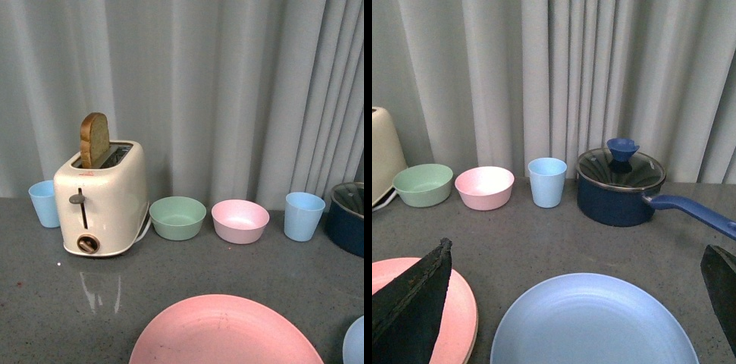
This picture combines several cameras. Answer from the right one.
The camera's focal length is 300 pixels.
For the fingertips to meet the pink plate at <461, 303>, what sideways, vertical and forward/back shift is required? No need to be exact.
12 centimetres left, 24 centimetres down and 17 centimetres forward

How long is a straight line from the fingertips to the light blue plate at <593, 322>? No need to be exact.
32 centimetres

